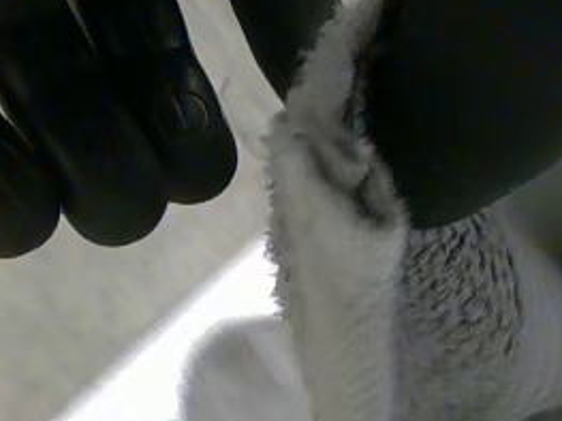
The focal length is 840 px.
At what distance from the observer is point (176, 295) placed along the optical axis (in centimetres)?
62.4

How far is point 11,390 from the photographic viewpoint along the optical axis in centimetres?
57.4

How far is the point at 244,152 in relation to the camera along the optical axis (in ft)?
2.119

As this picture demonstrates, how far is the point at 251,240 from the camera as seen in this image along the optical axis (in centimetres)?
64.8

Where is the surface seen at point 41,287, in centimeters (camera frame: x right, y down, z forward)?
(-16.9, 5.5, 58.0)

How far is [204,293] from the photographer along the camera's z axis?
62.7 cm

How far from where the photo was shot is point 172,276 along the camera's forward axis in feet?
2.040

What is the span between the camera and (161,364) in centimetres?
57.6

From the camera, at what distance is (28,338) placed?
577 millimetres

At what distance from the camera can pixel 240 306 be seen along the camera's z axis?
585 millimetres
